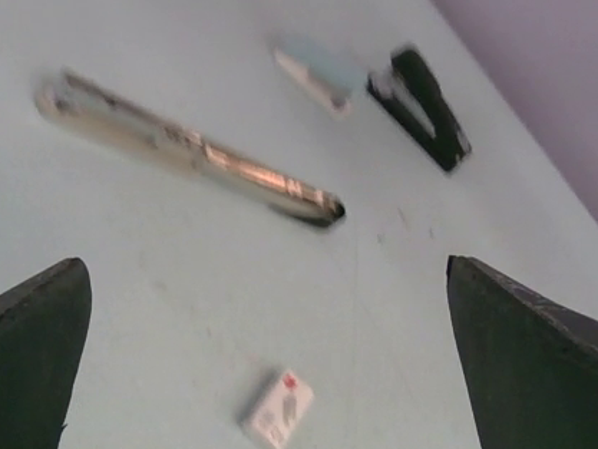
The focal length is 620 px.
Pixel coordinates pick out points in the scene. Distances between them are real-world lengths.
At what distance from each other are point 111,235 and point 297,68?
30.4 cm

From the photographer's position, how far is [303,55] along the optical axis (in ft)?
2.18

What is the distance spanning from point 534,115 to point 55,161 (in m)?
0.69

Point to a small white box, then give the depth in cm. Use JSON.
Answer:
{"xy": [277, 409], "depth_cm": 45.5}

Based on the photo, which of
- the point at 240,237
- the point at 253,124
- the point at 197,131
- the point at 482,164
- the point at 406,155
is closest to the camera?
the point at 240,237

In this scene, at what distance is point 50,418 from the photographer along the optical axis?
121mm

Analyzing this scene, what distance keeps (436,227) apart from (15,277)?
1.389 feet

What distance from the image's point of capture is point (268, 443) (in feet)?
1.47

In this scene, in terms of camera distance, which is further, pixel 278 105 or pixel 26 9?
pixel 278 105

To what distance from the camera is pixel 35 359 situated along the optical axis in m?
0.11

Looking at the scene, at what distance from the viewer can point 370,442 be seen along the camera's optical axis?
1.633 feet

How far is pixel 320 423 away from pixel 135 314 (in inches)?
6.52

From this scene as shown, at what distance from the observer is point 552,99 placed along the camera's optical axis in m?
0.88

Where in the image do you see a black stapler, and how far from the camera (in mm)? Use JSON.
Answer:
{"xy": [423, 106], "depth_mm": 710}

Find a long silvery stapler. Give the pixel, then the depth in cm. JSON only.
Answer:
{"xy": [187, 149], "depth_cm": 53.0}

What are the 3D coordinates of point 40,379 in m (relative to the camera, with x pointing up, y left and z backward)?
(-0.029, 0.049, -0.116)

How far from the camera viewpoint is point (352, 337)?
1.775ft

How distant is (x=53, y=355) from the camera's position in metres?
0.12

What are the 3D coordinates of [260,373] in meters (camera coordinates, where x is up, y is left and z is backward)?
(-0.115, 0.031, -0.483)

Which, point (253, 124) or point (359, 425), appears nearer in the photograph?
point (359, 425)
